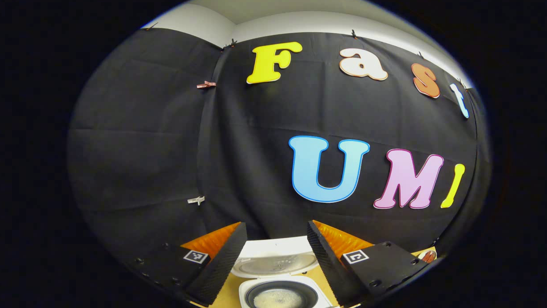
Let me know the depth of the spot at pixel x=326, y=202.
I'd estimate 51.7 cm.

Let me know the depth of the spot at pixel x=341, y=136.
I'd estimate 49.8 cm.

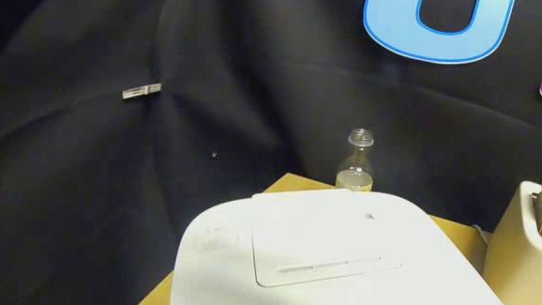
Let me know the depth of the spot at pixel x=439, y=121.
I'd estimate 49.5 cm.

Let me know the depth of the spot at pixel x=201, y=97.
I'd estimate 72.3 cm.

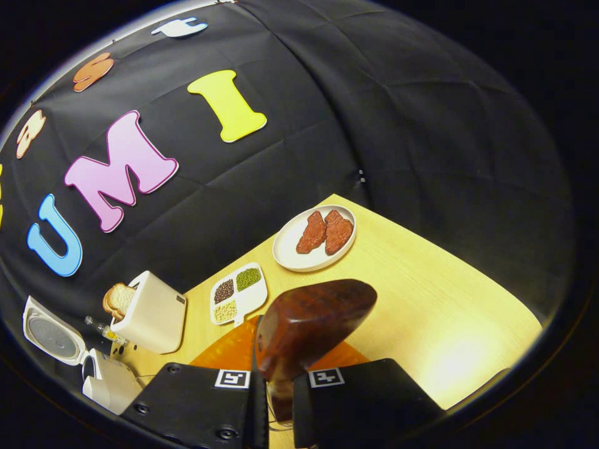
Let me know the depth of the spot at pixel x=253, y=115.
I'd estimate 54.2 cm.

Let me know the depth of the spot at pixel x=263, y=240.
I'd estimate 69.2 cm.

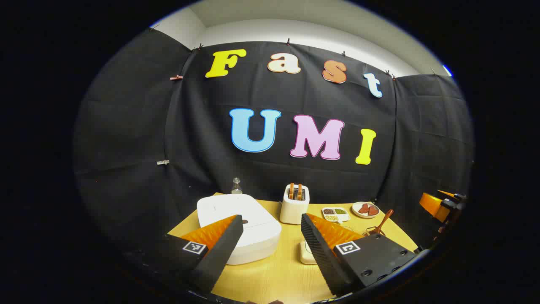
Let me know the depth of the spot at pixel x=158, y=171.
I'd estimate 68.8 cm.

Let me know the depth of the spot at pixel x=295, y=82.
I'd estimate 75.0 cm.

